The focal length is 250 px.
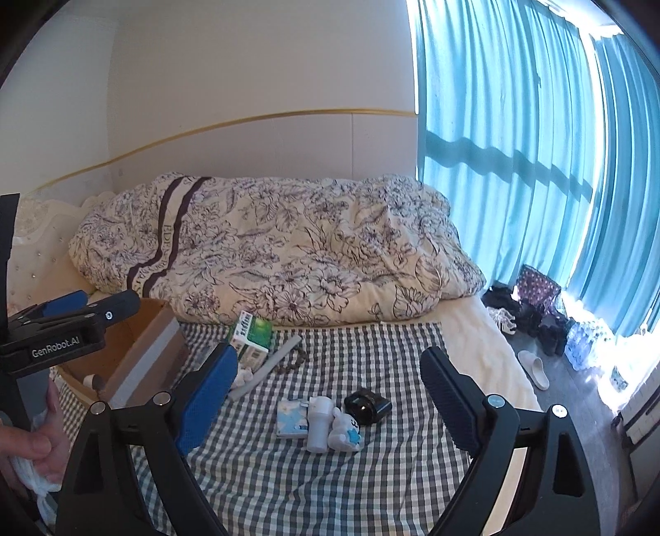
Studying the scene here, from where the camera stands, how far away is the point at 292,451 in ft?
1.115

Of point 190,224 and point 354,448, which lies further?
point 190,224

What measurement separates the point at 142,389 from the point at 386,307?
54.8 cm

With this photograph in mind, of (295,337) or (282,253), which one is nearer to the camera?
(295,337)

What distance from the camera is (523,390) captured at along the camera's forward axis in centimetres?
36.4

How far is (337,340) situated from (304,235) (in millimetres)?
352

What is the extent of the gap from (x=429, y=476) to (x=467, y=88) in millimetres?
1632

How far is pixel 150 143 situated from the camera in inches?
46.19

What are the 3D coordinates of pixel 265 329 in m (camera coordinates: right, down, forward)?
(-0.137, 0.112, 0.528)

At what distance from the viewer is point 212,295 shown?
631mm

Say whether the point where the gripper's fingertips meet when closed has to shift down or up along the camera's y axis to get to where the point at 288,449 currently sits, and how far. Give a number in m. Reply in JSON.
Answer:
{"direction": "down", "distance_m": 0.246}

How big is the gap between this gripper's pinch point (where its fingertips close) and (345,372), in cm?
38.2

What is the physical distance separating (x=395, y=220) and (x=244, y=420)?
2.056 feet

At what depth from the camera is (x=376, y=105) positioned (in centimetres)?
104.6

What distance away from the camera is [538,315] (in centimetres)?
121.0

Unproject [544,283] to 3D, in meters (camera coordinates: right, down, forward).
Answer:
(1.583, 0.049, 1.378)

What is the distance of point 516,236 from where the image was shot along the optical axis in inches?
53.25

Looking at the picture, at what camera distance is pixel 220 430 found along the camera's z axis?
1.214 ft

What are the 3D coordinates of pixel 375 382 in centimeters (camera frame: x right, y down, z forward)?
(9.0, 20.6, 45.9)

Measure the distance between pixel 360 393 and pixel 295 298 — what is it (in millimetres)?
288

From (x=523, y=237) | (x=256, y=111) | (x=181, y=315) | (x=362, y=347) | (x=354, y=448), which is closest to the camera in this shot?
(x=354, y=448)

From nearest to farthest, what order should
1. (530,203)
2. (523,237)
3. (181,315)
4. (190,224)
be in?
(181,315)
(190,224)
(530,203)
(523,237)

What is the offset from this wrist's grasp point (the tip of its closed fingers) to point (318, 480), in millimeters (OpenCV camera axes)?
(-18, 264, 159)

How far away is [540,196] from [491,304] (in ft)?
2.768

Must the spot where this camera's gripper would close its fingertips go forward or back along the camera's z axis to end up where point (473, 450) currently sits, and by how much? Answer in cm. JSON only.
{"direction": "back", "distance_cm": 7.1}

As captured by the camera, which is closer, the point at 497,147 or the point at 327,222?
the point at 327,222

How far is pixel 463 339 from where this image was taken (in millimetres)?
524
